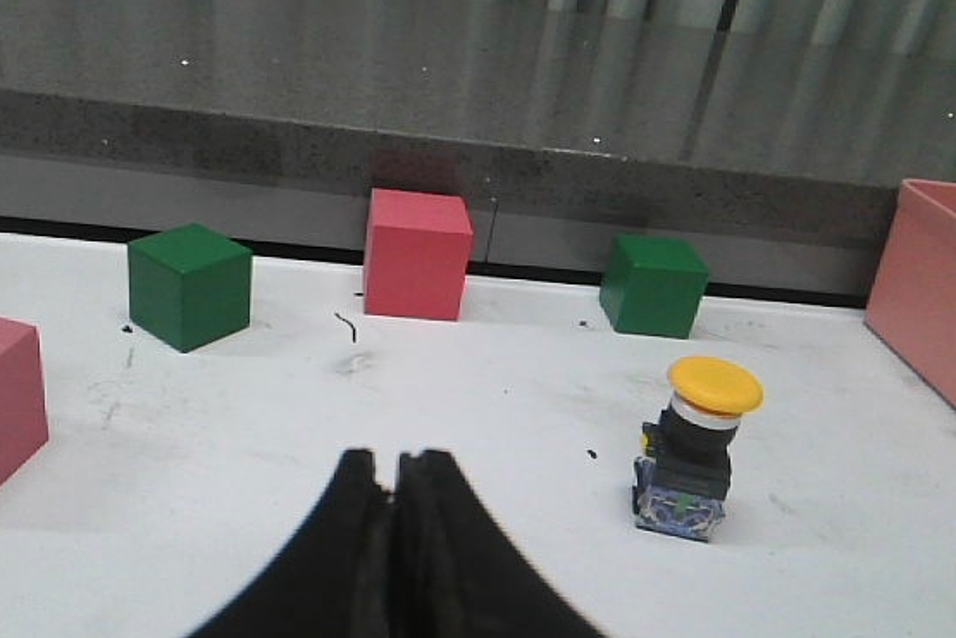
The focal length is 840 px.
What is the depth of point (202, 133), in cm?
53.2
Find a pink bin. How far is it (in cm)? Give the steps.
Pixel: (912, 304)
Endpoints: (910, 180), (910, 364)
Size in pixels = 364 - 180 = 184 px
Physical size ≈ 11.8 cm
Distance = focal length * physical size / size in pixels = 840 * 11.8 / 184 = 53.9 cm
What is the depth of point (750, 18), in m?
1.14
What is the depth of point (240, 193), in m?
0.56
